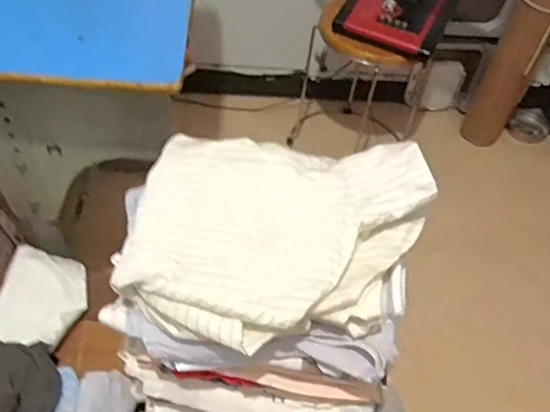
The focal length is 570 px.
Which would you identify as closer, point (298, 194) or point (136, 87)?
point (298, 194)

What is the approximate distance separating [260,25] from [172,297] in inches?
55.90

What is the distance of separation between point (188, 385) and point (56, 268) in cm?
38.6

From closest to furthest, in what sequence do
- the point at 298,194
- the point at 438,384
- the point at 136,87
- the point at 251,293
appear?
1. the point at 251,293
2. the point at 298,194
3. the point at 136,87
4. the point at 438,384

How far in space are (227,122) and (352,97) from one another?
442 millimetres

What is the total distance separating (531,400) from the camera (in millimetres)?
1461

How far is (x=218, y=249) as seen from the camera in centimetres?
60.1

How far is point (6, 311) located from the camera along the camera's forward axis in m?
0.86

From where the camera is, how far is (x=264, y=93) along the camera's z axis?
195.8cm

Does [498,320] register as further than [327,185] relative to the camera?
Yes

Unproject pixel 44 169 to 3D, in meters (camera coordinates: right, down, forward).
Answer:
(-0.375, -0.059, 0.929)

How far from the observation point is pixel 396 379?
1.48 m

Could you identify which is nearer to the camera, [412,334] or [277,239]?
[277,239]

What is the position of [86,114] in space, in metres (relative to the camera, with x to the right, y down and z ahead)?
(-0.281, -0.136, 0.849)

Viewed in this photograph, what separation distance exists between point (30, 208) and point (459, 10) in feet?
4.31

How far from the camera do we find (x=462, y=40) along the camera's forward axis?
177.5 cm

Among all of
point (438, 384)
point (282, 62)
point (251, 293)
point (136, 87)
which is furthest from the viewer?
point (282, 62)

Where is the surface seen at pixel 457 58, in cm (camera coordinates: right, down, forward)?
(59.6, -48.2, 186.2)

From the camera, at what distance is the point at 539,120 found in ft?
6.89

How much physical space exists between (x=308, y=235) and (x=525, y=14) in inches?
53.18

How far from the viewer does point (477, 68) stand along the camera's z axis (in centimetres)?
188.5

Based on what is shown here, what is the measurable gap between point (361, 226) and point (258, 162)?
0.14m

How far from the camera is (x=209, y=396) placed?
0.68m
